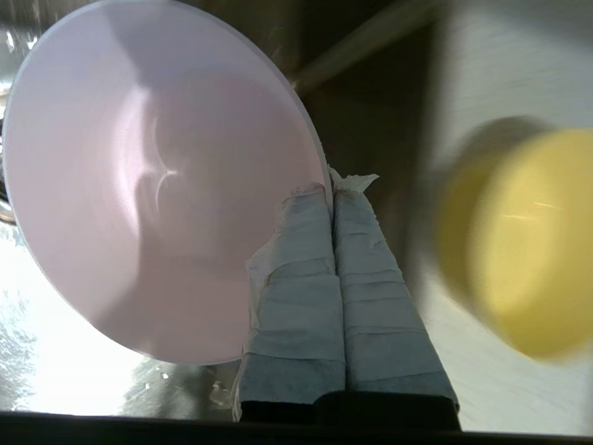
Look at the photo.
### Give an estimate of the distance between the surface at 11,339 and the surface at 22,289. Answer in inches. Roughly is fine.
Approximately 2 inches.

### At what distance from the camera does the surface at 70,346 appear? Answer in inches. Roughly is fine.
Roughly 14 inches from the viewpoint.

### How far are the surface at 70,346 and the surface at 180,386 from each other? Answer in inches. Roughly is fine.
Roughly 4 inches.

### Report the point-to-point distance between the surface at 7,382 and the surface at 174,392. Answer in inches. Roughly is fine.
Close to 6 inches.

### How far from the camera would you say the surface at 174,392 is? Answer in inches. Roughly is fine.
The surface at 174,392 sits about 15 inches away.

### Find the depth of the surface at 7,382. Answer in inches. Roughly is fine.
14 inches or so.

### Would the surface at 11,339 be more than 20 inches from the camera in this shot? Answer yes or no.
No

